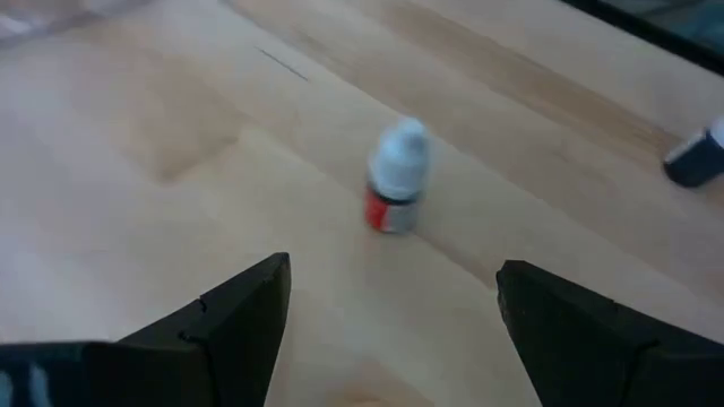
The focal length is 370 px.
Measured from the fingertips, the bottle at (396, 178) is 2.8 cm away.
